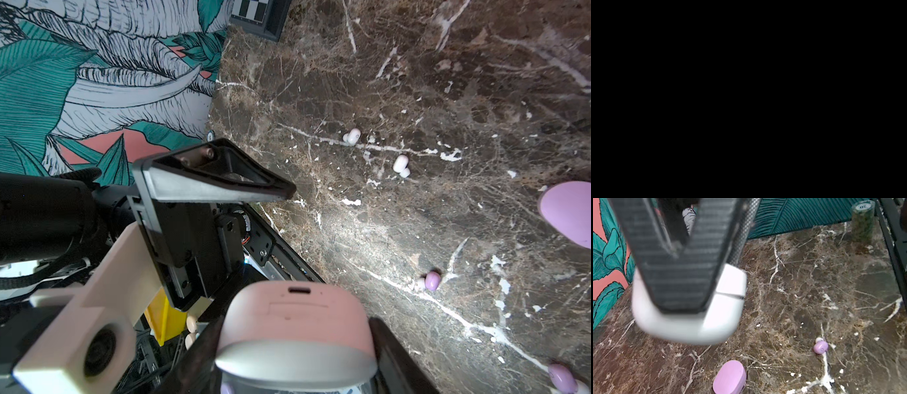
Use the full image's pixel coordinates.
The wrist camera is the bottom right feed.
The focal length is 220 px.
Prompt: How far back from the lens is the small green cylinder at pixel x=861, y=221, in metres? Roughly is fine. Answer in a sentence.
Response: The range from the camera to the small green cylinder at pixel x=861, y=221 is 0.51 metres.

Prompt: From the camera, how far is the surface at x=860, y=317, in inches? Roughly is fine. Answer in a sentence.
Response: The depth of the surface at x=860, y=317 is 15 inches.

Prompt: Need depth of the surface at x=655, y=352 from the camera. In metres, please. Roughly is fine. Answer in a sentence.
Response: From the lens, the surface at x=655, y=352 is about 0.44 metres away.

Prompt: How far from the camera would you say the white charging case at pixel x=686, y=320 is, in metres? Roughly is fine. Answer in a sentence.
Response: The camera is separated from the white charging case at pixel x=686, y=320 by 0.06 metres.

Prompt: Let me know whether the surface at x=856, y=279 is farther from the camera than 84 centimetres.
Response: no

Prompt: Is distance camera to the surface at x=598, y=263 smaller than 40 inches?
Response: yes

